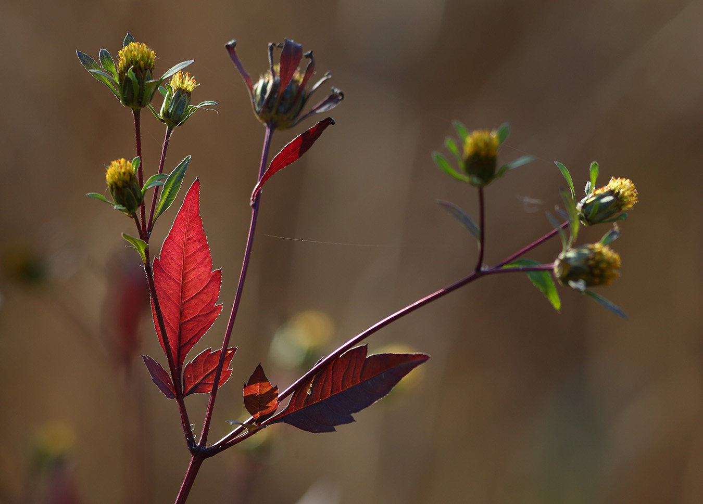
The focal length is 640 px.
### Is the flower head at (285, 86) more distant from the camera than 20 centimetres?
No.

### Range to the unopened flower bud at (136, 74)?
11.7 centimetres.

### In this picture, how far from the camera is the serrated red leaf at (186, 281)?
11.6 centimetres.

